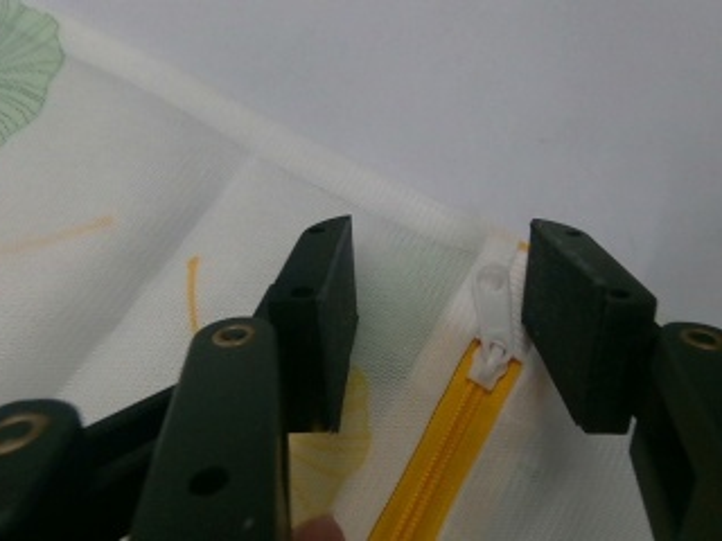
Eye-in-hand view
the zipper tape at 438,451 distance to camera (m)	0.100
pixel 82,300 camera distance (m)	0.113
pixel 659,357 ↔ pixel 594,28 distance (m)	0.134
